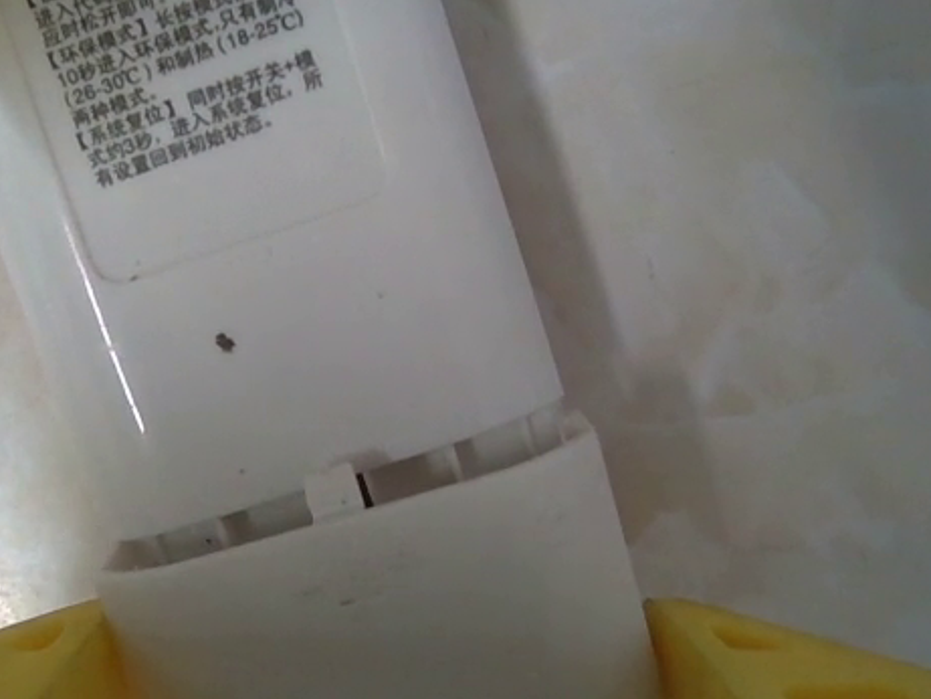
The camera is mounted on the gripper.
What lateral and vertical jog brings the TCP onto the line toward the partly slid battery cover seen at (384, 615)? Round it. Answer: 0 cm to the left; 1 cm up
